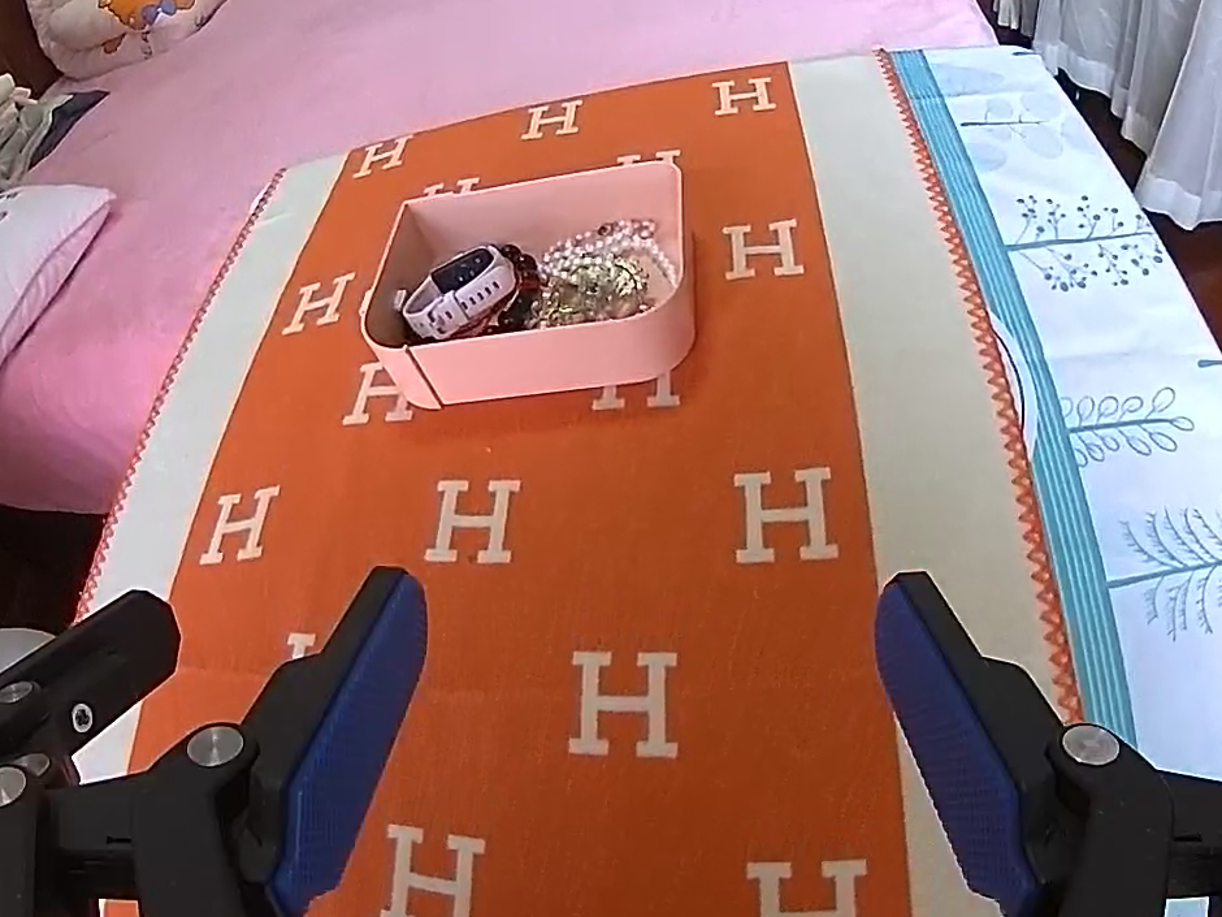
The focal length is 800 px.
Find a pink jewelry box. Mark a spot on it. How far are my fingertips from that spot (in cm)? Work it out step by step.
Where the fingertips would meet: pixel (655, 609), depth ≈ 12.9 cm
Pink jewelry box: pixel (532, 212), depth ≈ 57.6 cm
Forward = object depth − fingertip depth = 57.6 − 12.9 = 44.7 cm
Right of the fingertips ≈ -8.7 cm
Down from the fingertips ≈ -16.6 cm
Distance = √(forward² + right² + down²) = √(44.7² + (-8.7)² + (-16.6)²) = 48.5 cm
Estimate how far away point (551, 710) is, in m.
0.37
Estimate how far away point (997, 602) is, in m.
0.36
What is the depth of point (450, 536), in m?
0.45
